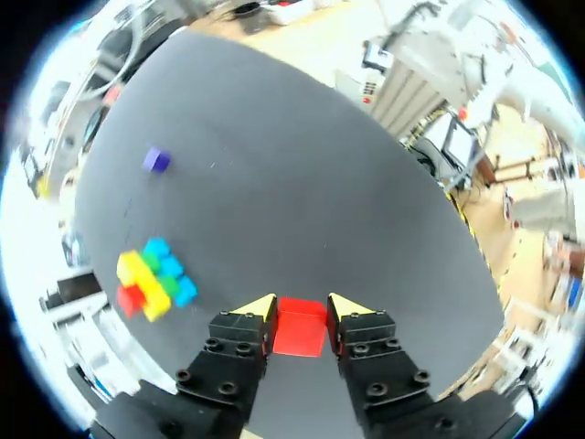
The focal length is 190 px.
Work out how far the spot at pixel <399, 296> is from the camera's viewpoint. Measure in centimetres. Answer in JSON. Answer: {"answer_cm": 23}
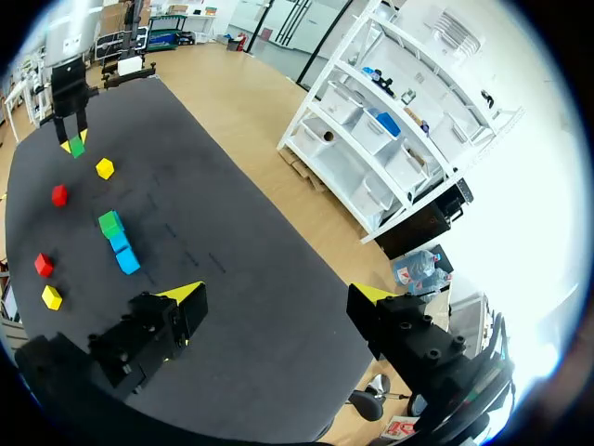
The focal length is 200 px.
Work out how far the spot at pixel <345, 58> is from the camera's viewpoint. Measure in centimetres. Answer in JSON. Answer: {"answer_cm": 113}
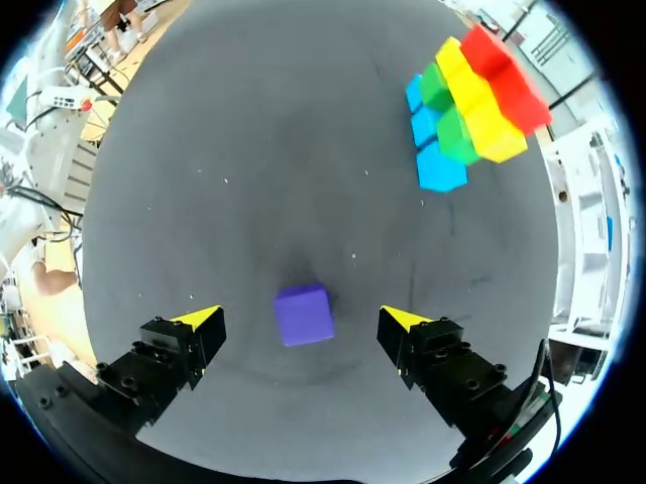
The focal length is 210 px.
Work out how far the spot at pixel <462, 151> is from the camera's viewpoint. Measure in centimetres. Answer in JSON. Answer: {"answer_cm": 11}
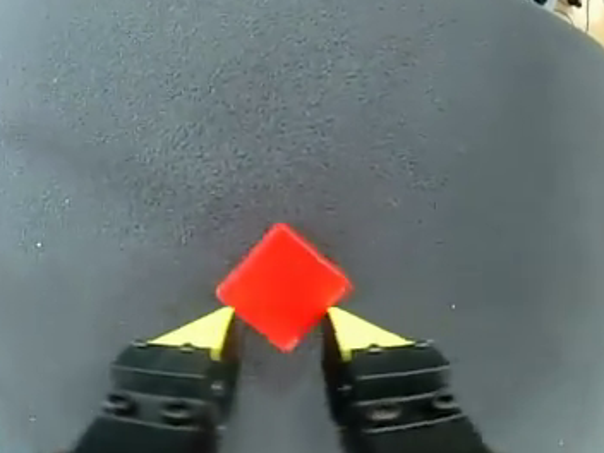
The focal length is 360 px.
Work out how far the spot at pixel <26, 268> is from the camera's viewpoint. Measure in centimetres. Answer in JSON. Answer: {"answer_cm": 13}
